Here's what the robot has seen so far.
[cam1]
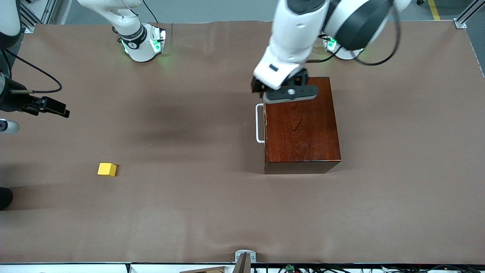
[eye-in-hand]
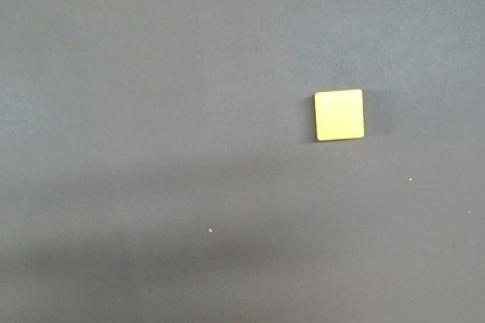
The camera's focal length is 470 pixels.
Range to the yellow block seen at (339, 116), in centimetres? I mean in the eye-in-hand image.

Estimated at 48 cm.

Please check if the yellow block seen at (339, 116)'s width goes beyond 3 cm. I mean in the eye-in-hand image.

yep

